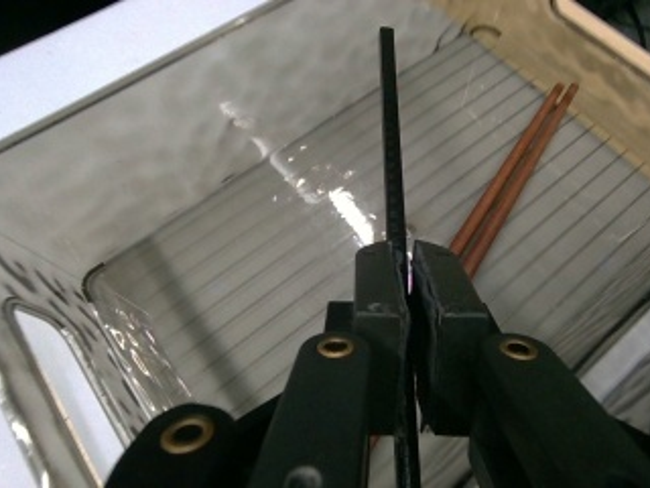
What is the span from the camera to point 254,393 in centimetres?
17.6

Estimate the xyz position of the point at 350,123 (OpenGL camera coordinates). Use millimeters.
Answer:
(13, 61, -224)

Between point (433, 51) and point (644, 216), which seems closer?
point (644, 216)

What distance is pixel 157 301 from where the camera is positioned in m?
0.196

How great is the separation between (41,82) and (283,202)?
161mm

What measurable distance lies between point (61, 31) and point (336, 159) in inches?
7.45

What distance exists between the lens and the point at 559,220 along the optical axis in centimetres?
19.5

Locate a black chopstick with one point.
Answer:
[391,131]

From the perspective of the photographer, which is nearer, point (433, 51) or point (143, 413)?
point (143, 413)

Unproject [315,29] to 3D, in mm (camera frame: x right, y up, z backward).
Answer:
(-3, 88, -181)

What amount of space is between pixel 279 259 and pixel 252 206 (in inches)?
1.19

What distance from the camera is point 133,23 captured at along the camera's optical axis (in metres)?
0.270

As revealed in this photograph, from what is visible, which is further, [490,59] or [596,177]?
[490,59]

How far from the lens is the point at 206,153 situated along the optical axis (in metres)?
0.194

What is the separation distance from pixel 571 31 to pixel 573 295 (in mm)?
132

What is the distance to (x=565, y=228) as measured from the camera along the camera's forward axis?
0.632ft

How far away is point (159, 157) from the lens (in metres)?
0.180

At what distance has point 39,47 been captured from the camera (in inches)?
10.49
